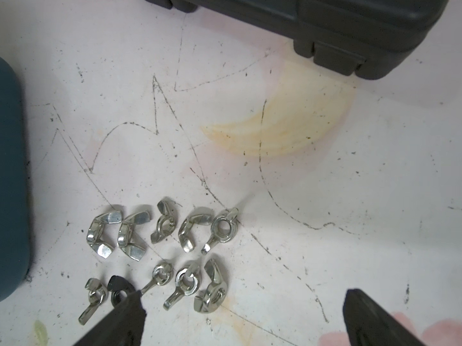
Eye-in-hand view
Operator: In gripper terms, how much left/right and up/down until the tool tip points at the black case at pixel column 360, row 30?
[A] left by 6 centimetres and down by 10 centimetres
[B] right by 6 centimetres and up by 10 centimetres
[C] left by 6 centimetres and up by 10 centimetres
[D] right by 6 centimetres and down by 10 centimetres
Robot: [B] right by 6 centimetres and up by 10 centimetres
Operator: Suppose you drive the end effector forward by 5 centimetres. Would you still come up short of the black case?
[A] Yes
[B] No
Robot: [A] Yes
